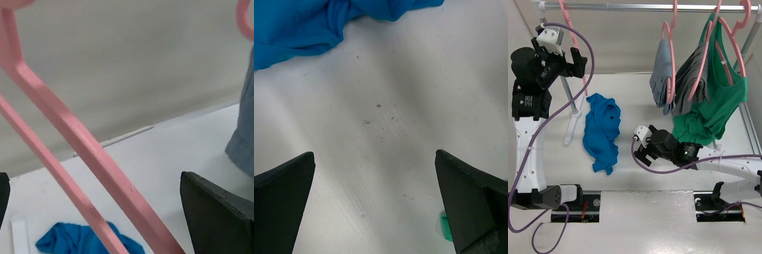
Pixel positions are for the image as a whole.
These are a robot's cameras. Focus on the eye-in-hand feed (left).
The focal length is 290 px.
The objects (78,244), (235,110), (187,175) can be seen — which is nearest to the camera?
(187,175)

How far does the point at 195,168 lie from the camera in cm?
73.1

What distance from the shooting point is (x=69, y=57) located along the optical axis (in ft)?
1.839

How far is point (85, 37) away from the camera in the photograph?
546 millimetres

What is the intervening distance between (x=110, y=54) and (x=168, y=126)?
0.310 m

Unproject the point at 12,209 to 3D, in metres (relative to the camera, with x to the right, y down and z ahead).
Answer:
(-0.263, 0.188, 0.628)

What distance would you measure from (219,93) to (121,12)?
44.9 centimetres

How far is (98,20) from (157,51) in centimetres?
16.9

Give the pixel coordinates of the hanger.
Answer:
(58, 121)

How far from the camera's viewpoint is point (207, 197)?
11.4cm

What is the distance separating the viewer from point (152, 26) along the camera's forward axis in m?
0.597

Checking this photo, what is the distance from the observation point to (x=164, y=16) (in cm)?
59.3

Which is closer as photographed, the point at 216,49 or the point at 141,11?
the point at 141,11

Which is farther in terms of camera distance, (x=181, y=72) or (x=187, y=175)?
(x=181, y=72)

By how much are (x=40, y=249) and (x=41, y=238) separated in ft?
0.080

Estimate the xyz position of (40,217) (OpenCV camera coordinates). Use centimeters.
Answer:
(-19.4, 20.3, 61.9)

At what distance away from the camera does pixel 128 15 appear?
0.553 metres

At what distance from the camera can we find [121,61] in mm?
625
